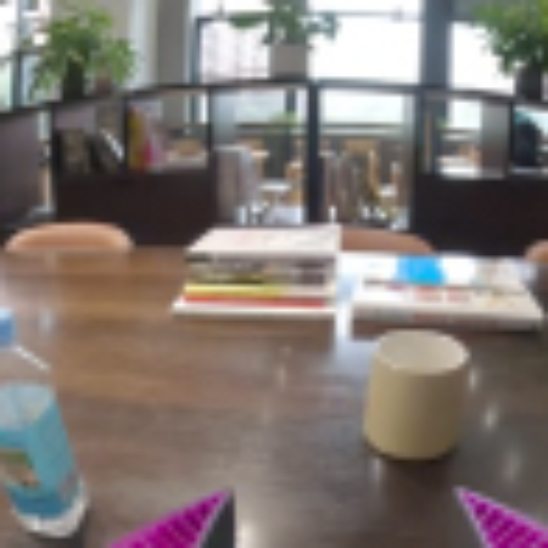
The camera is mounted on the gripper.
Operator: The surface at <343, 198> closer than the cream-coloured cup? Write 1 for yes and 0 for no.
Robot: 0
Operator: Could you estimate how far the dark wooden table @ <271, 438> is from the camera?
Robot: 43.1 centimeters
